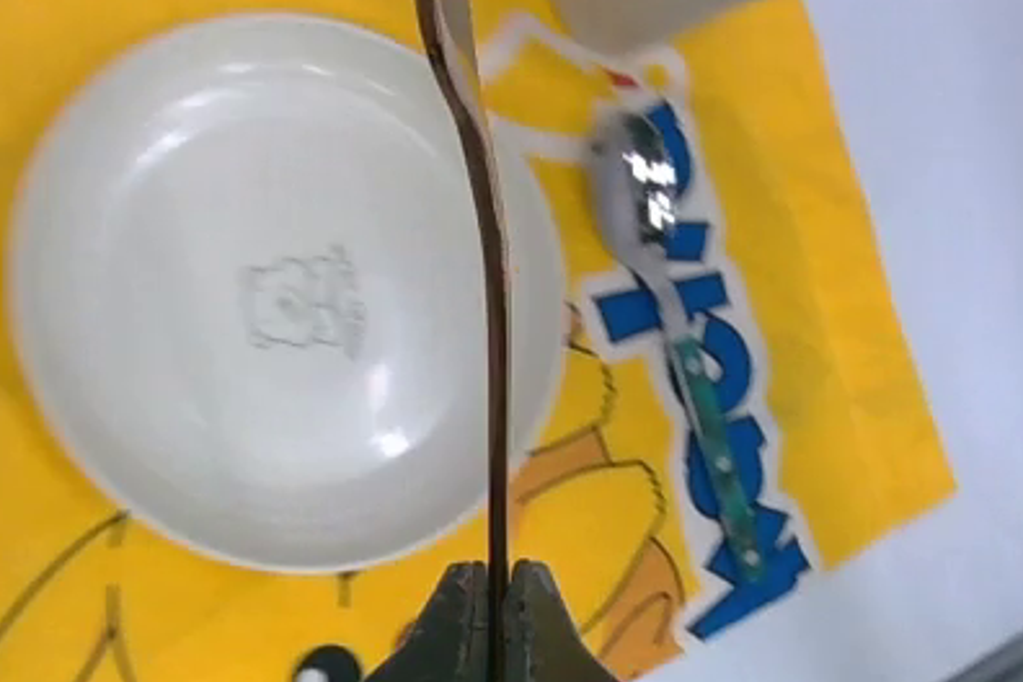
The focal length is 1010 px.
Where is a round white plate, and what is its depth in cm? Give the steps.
Location: (246, 269)
Edges: (248, 16), (248, 564)
Span in pixels = 564 − 16 = 548 px
Real span ≈ 19.2 cm
Distance = focal length × real span ÷ span in pixels = 1010 × 19.2 ÷ 548 = 35.4 cm
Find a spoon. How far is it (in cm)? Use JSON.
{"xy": [636, 179], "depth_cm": 41.8}
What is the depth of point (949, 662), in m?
0.520
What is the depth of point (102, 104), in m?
0.335
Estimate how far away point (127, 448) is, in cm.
34.5
